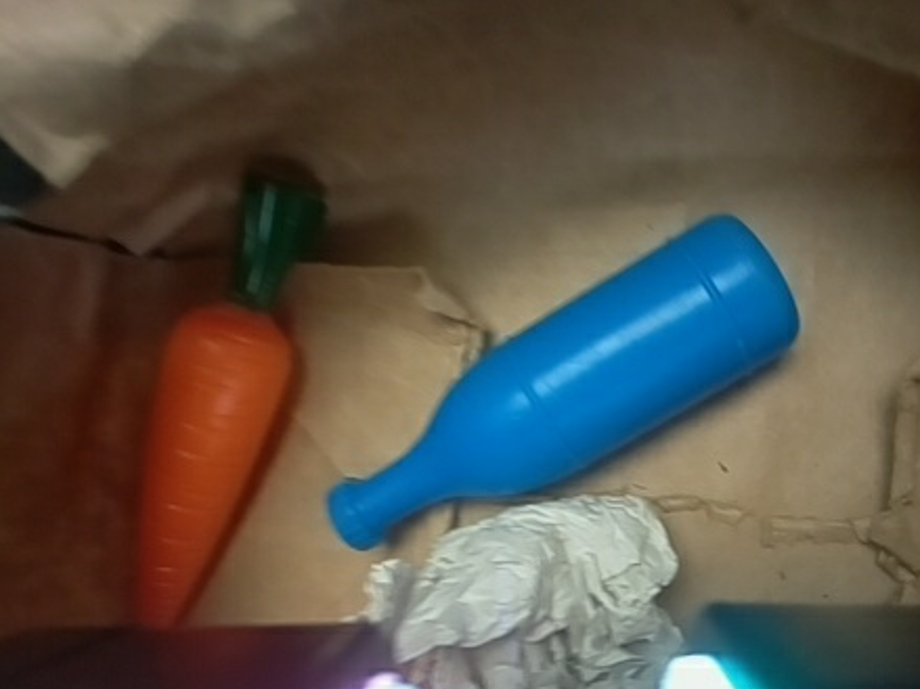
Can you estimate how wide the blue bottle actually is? 0.032 metres.
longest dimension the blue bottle 0.110 metres.
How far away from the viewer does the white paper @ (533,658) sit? 0.137 metres.
